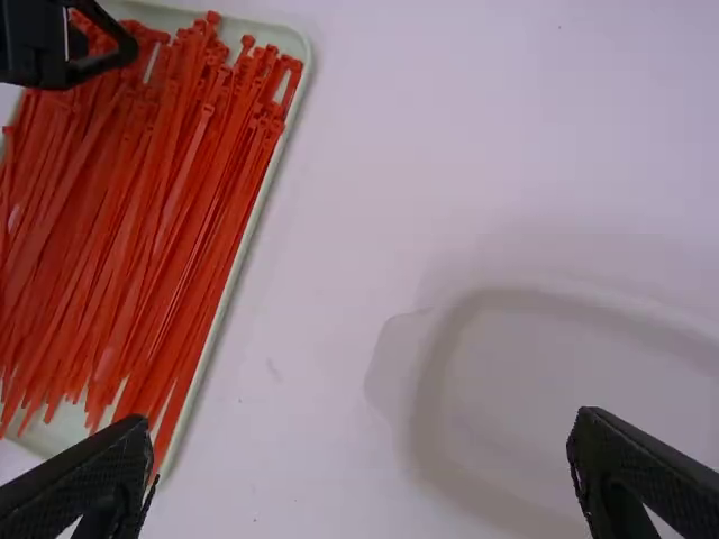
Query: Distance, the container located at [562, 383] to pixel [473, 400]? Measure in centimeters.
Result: 5.4cm
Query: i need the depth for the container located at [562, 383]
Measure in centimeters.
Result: 26.7cm
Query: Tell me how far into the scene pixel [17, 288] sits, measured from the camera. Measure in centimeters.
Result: 36.5cm
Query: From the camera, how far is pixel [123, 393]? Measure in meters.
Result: 0.333m
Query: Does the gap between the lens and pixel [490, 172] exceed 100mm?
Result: yes
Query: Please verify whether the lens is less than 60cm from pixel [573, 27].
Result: yes
